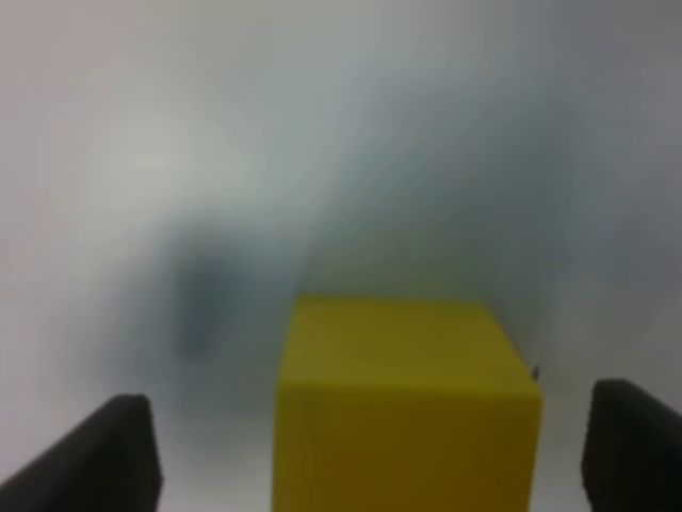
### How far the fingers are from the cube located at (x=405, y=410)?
0.028 meters

